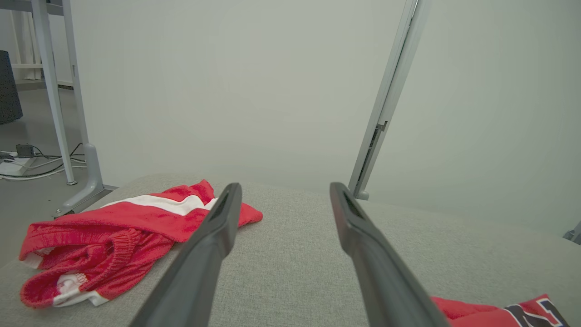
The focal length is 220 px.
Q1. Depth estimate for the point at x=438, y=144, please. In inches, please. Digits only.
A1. 29.3

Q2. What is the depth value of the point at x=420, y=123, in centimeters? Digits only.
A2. 71.9

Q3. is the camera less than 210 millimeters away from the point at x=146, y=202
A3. no

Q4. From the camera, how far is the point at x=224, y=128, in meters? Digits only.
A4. 0.745

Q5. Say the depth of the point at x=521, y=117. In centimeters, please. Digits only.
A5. 69.3

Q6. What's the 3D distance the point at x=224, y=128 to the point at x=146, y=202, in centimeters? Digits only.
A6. 51.2

